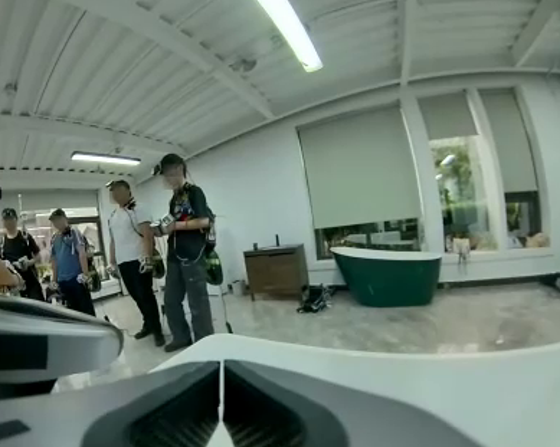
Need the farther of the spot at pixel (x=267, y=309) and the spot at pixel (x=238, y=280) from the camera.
The spot at pixel (x=238, y=280).
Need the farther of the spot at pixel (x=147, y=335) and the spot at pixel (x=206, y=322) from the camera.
The spot at pixel (x=147, y=335).
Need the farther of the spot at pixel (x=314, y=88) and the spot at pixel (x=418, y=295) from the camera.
The spot at pixel (x=314, y=88).
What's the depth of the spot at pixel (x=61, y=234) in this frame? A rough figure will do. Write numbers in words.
Five feet.
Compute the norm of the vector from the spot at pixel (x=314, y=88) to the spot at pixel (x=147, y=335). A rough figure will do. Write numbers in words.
Thirteen feet.
